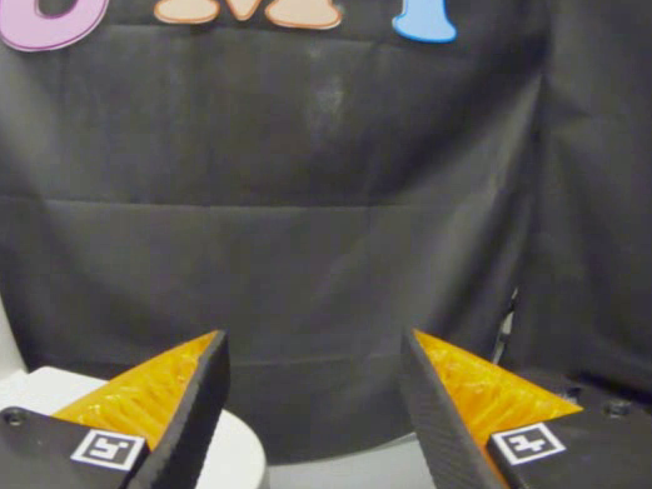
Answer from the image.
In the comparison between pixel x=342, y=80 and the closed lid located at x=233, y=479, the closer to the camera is the closed lid located at x=233, y=479.
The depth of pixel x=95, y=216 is 64.9 centimeters.
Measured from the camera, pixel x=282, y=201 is 72.2 centimeters away.
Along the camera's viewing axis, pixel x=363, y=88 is 68.7 centimeters out.
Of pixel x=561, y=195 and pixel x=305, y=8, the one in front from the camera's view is pixel x=305, y=8.
